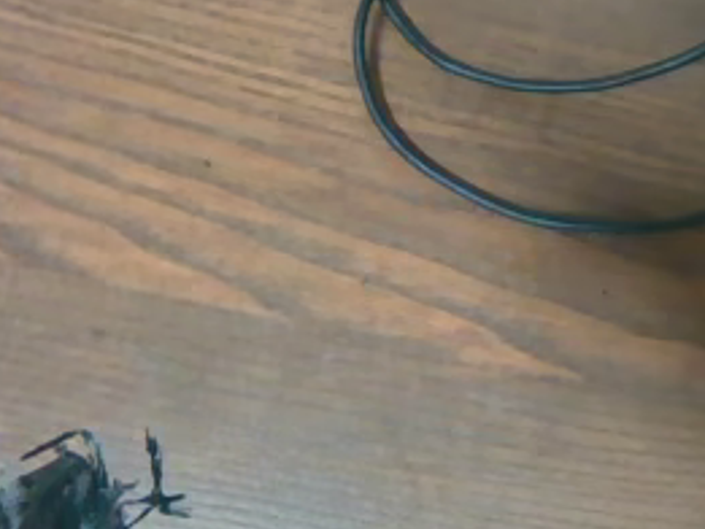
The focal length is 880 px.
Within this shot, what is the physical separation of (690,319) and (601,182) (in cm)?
6.0

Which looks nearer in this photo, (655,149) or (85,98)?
(655,149)

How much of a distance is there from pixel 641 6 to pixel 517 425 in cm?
17.0

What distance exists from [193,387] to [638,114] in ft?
0.609

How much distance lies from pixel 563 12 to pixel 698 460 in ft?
0.575

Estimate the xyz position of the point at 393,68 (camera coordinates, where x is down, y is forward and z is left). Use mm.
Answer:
(-74, 330, -16)

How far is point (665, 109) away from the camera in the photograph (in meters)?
0.316

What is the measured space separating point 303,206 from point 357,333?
50mm

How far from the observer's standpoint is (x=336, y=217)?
31.8 cm

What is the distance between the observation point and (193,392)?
0.307 m

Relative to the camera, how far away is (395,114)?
0.325m

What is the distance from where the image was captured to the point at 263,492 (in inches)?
11.70

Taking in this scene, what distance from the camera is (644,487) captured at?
0.933 ft

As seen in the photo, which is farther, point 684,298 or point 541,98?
point 541,98

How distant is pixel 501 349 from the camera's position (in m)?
0.301

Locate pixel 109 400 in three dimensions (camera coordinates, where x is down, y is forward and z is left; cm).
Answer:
(4.4, 30.9, 7.7)

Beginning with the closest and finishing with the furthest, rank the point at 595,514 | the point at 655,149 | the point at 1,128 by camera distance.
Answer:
the point at 595,514 → the point at 655,149 → the point at 1,128

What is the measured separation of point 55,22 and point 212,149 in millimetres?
78

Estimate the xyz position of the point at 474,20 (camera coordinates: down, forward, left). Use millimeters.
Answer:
(-94, 332, -47)

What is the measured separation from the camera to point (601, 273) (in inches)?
11.94

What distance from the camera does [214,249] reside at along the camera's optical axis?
31.9cm

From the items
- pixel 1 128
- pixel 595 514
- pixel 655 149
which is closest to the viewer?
pixel 595 514

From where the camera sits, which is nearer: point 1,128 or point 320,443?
point 320,443
